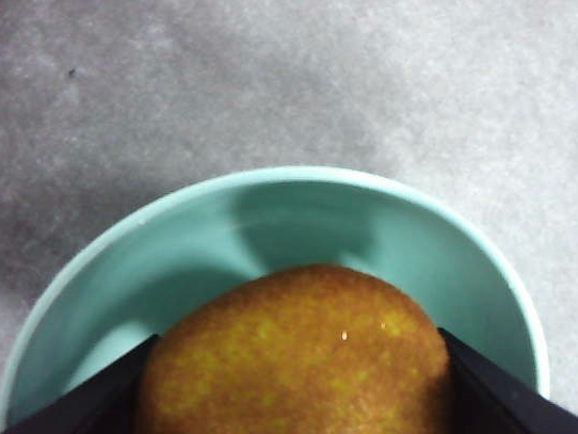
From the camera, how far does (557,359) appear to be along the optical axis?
17.7 centimetres

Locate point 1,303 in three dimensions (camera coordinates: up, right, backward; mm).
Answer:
(-26, -85, -145)

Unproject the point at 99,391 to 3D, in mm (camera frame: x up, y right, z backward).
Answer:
(-33, -36, -93)

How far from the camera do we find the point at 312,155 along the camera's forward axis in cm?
14.9

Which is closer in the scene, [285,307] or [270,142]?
[285,307]

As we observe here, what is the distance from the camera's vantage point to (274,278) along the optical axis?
0.329 feet

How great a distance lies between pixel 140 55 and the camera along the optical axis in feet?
0.45

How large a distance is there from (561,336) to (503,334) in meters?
0.08

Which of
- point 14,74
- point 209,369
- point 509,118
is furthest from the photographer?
point 509,118

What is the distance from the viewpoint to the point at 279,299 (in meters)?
0.09

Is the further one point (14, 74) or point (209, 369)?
point (14, 74)

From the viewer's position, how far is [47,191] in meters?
0.14

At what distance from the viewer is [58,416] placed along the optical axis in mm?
84

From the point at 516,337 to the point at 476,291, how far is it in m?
0.01

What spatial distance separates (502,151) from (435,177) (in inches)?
0.94

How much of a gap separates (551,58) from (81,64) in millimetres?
141

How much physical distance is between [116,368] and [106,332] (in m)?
0.03

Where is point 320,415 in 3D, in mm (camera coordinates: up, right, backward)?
(-33, 5, -80)

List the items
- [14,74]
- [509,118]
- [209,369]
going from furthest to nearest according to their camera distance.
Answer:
1. [509,118]
2. [14,74]
3. [209,369]

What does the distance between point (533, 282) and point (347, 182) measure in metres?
0.09

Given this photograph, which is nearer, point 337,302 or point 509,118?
point 337,302

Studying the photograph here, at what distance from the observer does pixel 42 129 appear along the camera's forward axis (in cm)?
13.8

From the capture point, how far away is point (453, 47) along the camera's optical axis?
0.15m
